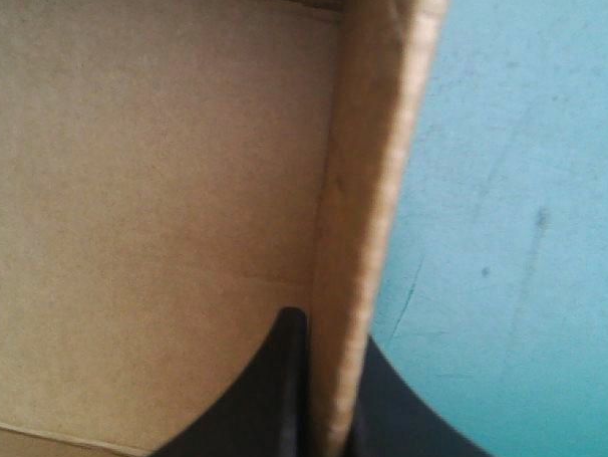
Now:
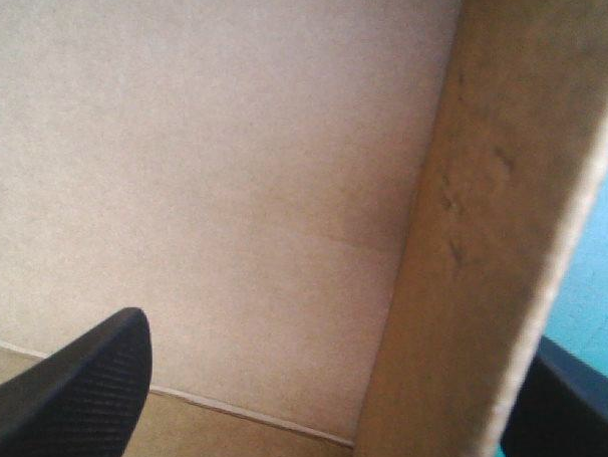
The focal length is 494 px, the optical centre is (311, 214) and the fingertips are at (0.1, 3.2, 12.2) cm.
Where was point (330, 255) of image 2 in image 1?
[246, 292]
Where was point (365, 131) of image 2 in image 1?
[267, 167]
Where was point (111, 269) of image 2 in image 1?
[24, 322]
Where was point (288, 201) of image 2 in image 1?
[199, 240]
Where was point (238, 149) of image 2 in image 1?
[142, 192]
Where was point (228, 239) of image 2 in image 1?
[141, 283]
